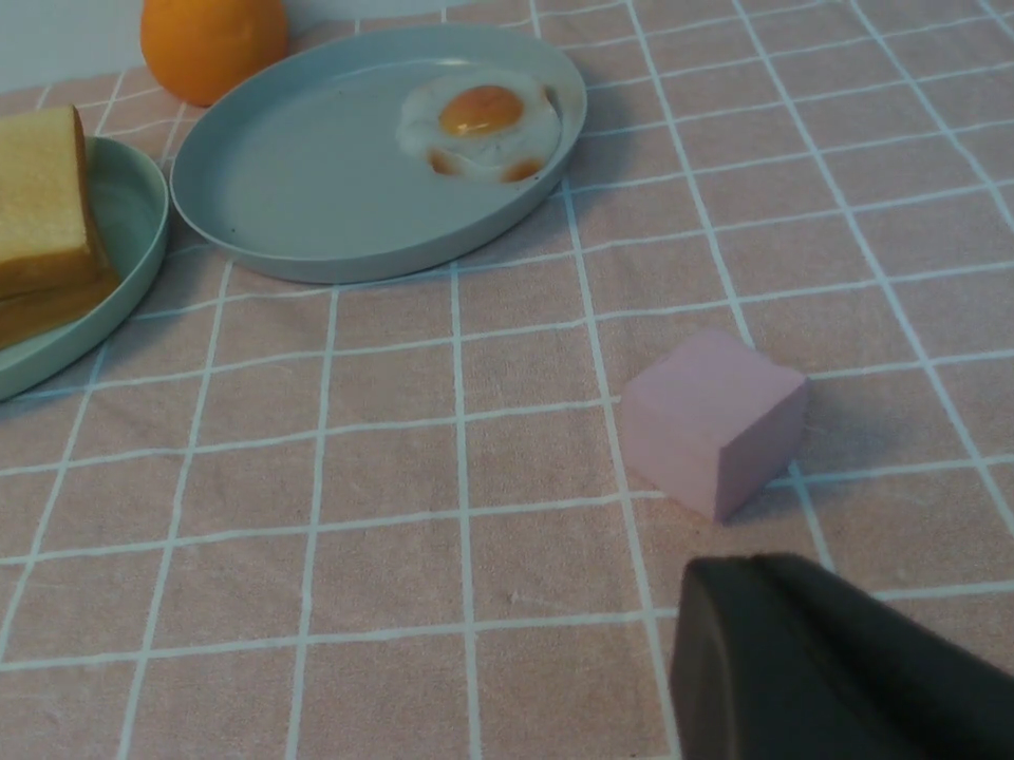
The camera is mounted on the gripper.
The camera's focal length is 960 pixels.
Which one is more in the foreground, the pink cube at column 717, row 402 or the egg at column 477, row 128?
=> The pink cube
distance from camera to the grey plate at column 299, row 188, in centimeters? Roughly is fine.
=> 44 cm
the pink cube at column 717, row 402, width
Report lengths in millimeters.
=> 51 mm
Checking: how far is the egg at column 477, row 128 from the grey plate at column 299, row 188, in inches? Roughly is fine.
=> 3 in
